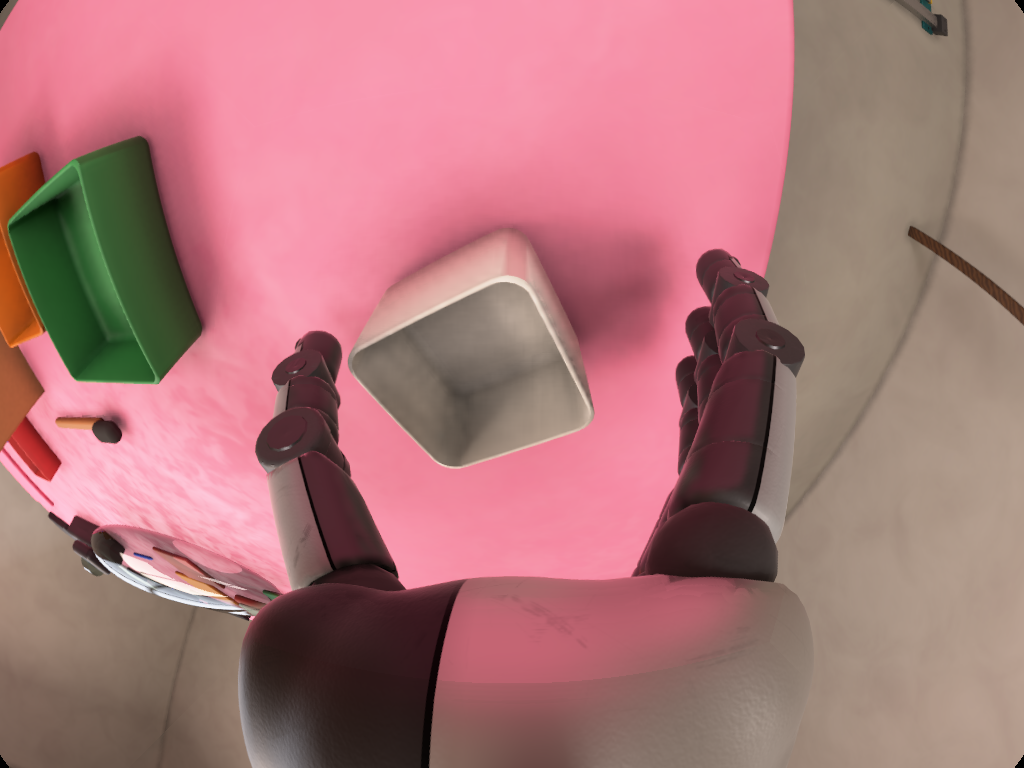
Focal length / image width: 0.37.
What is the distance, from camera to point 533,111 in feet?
0.40

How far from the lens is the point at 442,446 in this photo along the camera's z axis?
0.575 feet

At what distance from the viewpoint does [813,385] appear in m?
1.20

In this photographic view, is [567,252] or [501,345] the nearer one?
[567,252]

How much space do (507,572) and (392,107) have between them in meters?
0.42

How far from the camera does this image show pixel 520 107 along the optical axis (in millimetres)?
120

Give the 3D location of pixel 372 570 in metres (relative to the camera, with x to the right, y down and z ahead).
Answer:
(-0.027, 0.036, 0.063)

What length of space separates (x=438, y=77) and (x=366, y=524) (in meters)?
0.15

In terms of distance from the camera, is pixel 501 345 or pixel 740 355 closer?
pixel 740 355

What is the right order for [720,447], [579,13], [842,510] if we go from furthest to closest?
[842,510]
[579,13]
[720,447]

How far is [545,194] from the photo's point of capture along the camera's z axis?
0.14m

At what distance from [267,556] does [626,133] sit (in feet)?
1.92

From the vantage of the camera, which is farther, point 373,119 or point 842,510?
point 842,510

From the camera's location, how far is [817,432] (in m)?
1.39

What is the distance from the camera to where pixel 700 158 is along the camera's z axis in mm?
128

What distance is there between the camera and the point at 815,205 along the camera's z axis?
29.93 inches

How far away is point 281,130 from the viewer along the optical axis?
0.12 meters

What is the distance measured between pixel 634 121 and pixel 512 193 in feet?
0.19

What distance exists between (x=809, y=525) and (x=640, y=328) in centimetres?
243.5

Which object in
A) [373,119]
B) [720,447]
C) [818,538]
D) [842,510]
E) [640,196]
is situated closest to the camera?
[720,447]

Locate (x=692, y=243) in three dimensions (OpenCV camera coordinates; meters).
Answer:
(0.083, -0.065, 0.155)

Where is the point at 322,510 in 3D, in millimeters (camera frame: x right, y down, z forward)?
(-39, 26, 69)

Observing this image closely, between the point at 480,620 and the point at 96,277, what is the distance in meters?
0.32
